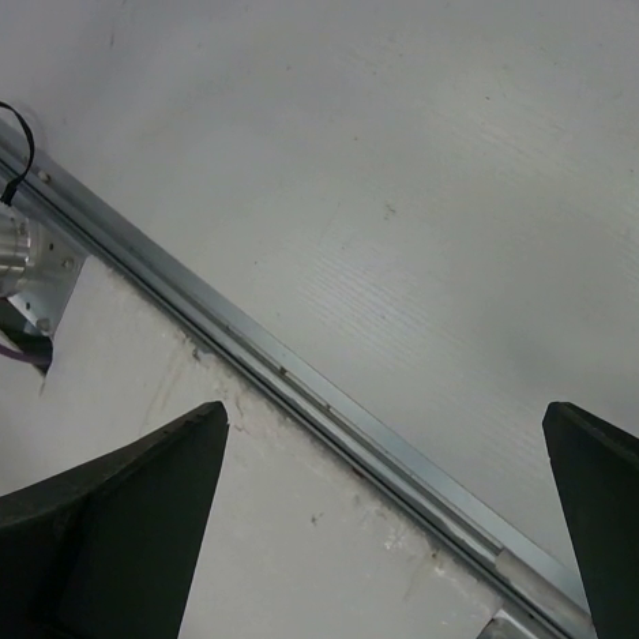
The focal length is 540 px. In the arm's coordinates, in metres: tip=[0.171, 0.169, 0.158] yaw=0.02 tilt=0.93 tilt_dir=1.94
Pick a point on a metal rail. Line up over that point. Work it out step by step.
Metal rail: pixel (503, 557)
Spot straight below the gripper: (513, 373)
Offset right in the image ~ -0.008 m
Offset up in the image ~ -0.107 m
Image right, in the arm's axes = (cos(yaw), sin(yaw)) = (cos(0.02), sin(0.02)) = (1.000, 0.020)
Image up, in the arm's axes = (-sin(yaw), cos(yaw)) = (-0.020, 1.000)
Move = offset right * image right + offset up * image up = -0.008 * (1.000, 0.020) + (-0.107) * (-0.020, 1.000) = (-0.006, -0.107) m
New position = tip + move = (0.171, 0.169) + (-0.006, -0.107) = (0.165, 0.062) m
Distance to move = sqrt((-0.006)**2 + (-0.107)**2) = 0.107 m
Lined up to begin with (within 0.02 m)? 0.107 >= 0.02, so no
